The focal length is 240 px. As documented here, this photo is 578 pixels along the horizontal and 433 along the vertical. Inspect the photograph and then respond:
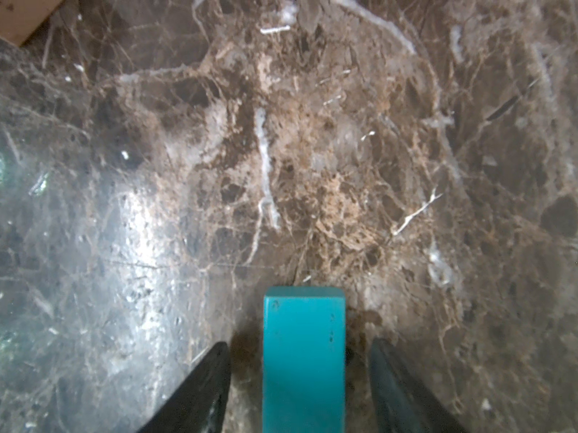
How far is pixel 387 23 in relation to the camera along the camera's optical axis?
0.101 meters

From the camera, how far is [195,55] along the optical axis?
0.105 meters

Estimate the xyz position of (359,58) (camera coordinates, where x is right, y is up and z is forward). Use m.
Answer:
(0.030, 0.062, 0.101)

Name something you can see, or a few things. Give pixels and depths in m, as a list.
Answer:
- teal block (303,359): 0.087 m

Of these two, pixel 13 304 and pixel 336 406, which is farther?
pixel 13 304

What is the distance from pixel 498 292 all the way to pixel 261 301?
0.324ft

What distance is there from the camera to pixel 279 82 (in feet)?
0.337

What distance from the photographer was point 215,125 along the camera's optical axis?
104mm

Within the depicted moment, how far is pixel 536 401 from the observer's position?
9.5cm

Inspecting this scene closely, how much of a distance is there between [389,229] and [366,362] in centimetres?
5.2

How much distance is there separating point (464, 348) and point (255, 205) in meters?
0.103

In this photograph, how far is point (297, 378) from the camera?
87mm

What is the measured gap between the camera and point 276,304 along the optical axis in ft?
0.285

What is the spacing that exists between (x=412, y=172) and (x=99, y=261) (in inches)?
5.32

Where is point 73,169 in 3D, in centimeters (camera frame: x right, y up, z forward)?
(-9.0, 1.9, 10.6)

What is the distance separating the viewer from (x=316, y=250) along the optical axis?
0.101 meters
